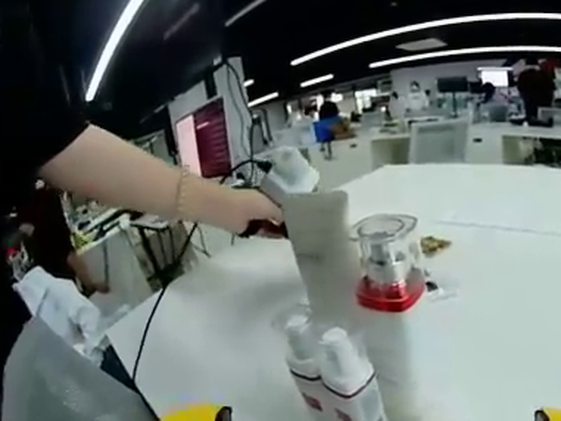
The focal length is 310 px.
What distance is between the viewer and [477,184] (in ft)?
2.455

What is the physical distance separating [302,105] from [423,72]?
231.6 centimetres

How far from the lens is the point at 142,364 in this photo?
1.321 ft

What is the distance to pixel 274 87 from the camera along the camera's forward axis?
5.540m

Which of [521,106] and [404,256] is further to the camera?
[521,106]

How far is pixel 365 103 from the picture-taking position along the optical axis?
5.357m

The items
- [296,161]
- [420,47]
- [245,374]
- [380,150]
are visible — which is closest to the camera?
[245,374]

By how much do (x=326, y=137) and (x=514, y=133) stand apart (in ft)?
5.911

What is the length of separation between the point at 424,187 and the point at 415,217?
0.807 ft

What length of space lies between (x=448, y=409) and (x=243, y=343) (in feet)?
0.870

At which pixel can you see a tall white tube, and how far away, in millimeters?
(320, 258), 212 millimeters

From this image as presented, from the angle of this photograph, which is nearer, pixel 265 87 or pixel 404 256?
pixel 404 256

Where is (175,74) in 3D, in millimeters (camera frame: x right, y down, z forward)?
(-317, -385, 788)

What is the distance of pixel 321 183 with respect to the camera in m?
3.194

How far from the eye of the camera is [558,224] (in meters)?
0.410

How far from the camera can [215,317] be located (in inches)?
18.38

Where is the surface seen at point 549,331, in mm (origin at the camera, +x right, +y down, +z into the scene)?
(271, 118, 210)

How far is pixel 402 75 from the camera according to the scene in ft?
17.054
